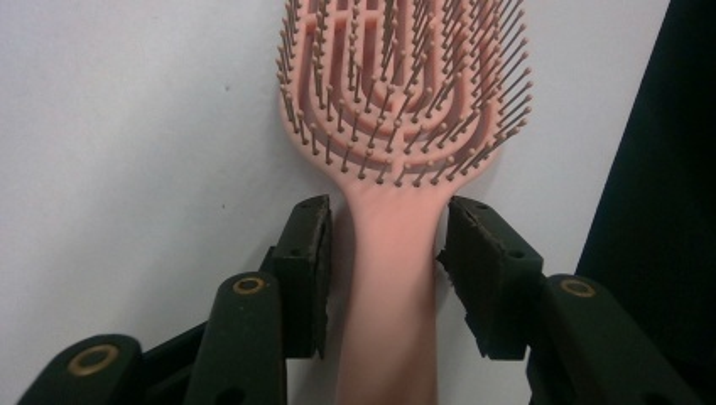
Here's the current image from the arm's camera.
<question>What is the distance between the camera and pixel x=46, y=157? In centimetres, please.</question>
<answer>around 12 cm</answer>
<question>What's the distance to pixel x=203, y=259 from the camera position? In centimetres, please.</question>
<answer>around 11 cm</answer>
<question>Pixel x=292, y=120 and pixel x=696, y=59: distance? In centimetres, please.</question>
<answer>around 15 cm</answer>
<question>Where along the depth axis is pixel x=171, y=39, counting from the camera? In centimetres, please.</question>
<answer>around 13 cm</answer>
<question>From the camera's point of view, which is nearer: pixel x=48, y=161 or pixel x=292, y=120?</question>
<answer>pixel x=292, y=120</answer>
<question>Give me the range from the camera to pixel x=696, y=59. In centimetres, please.</question>
<answer>around 14 cm</answer>
<question>Could you tell me how far apart pixel x=46, y=157 and pixel x=171, y=39 really are? In centimetres, please.</question>
<answer>around 6 cm</answer>
